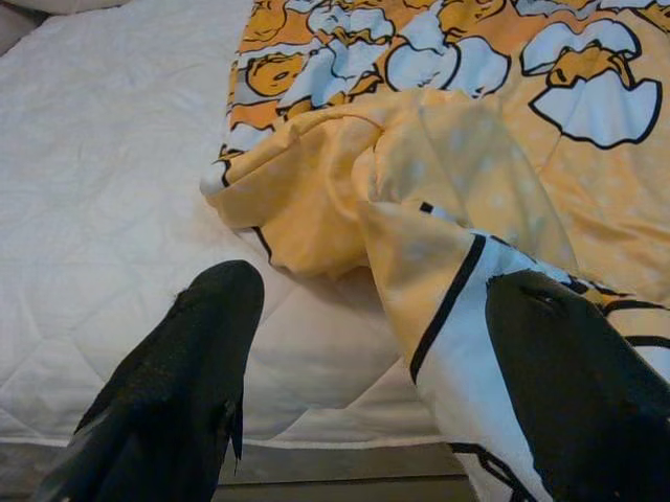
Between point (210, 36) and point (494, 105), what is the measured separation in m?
0.640

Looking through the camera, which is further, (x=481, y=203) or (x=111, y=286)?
(x=111, y=286)

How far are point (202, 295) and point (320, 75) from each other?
59.7 centimetres

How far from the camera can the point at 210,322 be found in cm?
7.3

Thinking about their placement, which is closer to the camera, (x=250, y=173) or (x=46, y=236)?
(x=250, y=173)

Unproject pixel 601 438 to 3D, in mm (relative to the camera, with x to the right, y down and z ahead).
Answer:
(39, 27, 63)

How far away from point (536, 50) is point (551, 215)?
353mm

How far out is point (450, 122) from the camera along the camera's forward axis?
0.282m

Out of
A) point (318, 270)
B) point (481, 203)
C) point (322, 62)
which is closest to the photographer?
point (481, 203)

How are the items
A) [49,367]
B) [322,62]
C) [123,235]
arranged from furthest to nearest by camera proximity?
[322,62] → [123,235] → [49,367]

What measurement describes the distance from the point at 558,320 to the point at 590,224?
0.353 m

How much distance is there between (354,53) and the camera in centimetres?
65.8

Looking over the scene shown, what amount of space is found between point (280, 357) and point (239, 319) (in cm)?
33.9

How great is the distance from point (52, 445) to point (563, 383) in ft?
1.866

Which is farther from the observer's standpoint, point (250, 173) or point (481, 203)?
point (250, 173)

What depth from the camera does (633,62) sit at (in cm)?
49.3

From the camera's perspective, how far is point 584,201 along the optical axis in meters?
0.390

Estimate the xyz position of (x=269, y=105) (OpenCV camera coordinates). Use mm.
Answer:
(-99, -214, 613)

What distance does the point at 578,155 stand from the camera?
424 mm

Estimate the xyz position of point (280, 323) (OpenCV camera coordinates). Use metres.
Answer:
(-0.057, 0.068, 0.416)

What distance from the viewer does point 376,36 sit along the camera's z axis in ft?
2.246

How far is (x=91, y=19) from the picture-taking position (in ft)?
3.701

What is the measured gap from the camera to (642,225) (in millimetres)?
364
